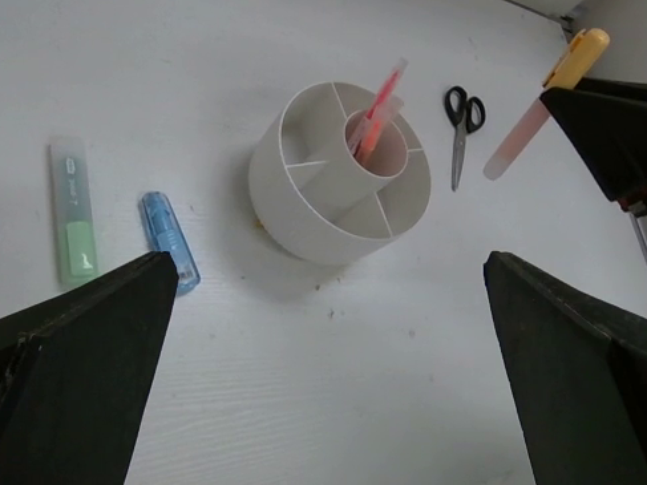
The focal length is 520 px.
From the end effector fingertips to the blue marker @ [165, 234] it is 290 mm.
In this image, the organizer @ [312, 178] sits on the gripper's left.
Seen from the wrist camera, the green marker @ [73, 214] is offset from the fingertips by 195 mm left.
The green marker @ [73, 214] is at a depth of 376 mm.
The gripper's remaining advance to be level with the organizer is 207 mm.
